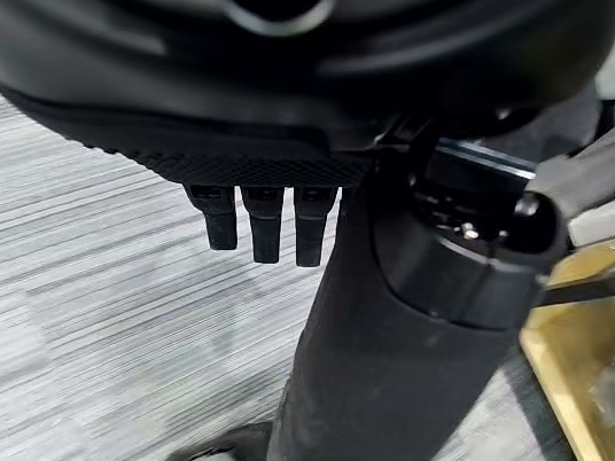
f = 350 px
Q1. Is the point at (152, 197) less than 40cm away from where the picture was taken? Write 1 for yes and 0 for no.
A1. 0

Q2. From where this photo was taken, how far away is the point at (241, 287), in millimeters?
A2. 558

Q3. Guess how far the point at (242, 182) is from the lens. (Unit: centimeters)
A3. 9.2

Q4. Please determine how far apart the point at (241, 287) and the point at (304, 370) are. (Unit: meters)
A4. 0.491

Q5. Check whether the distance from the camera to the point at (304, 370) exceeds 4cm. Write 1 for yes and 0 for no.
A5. 1

